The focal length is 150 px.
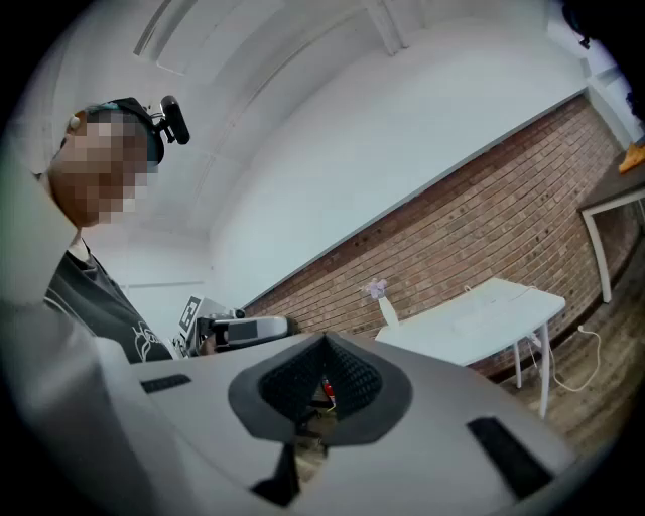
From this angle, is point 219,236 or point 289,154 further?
point 219,236

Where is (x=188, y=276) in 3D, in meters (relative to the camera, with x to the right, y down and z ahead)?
(-2.196, 0.306, 2.003)

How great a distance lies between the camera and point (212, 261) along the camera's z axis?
7.997ft

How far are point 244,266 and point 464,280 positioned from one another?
2.100 m

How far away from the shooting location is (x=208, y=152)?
143.6 centimetres

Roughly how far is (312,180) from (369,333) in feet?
4.259

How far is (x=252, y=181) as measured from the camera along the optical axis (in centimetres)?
173.0

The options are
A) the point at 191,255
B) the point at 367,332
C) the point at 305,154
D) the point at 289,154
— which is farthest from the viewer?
the point at 191,255

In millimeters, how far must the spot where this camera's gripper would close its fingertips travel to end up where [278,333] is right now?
76

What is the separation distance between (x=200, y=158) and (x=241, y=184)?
67.5 cm

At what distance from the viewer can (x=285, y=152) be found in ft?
4.611

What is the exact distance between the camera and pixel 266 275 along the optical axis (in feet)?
4.940

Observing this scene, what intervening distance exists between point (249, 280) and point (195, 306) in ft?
5.427

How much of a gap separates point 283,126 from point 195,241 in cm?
246.1

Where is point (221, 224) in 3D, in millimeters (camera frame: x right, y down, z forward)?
(-1705, -562, 2234)

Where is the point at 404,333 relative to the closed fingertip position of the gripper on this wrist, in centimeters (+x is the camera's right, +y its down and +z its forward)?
(45.9, 36.7, 63.5)

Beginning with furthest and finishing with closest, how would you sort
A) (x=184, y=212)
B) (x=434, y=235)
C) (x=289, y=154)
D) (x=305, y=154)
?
(x=184, y=212) > (x=289, y=154) > (x=305, y=154) > (x=434, y=235)

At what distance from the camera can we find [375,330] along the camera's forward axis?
1.035m

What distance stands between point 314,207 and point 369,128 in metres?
0.751

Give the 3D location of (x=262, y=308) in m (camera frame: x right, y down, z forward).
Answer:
(-0.769, 0.644, 1.794)

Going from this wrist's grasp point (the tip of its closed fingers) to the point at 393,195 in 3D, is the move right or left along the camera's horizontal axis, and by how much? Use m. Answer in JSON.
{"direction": "right", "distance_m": 0.440}

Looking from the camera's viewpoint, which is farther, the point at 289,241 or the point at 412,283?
the point at 289,241

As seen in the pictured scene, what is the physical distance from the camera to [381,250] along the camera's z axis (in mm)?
1036

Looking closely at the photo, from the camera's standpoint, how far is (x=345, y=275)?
118.9cm

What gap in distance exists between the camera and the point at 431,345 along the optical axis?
503 millimetres

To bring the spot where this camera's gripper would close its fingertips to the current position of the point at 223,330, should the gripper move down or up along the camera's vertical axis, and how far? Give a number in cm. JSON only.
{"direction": "down", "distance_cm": 4.8}

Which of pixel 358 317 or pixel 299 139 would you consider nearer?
pixel 358 317
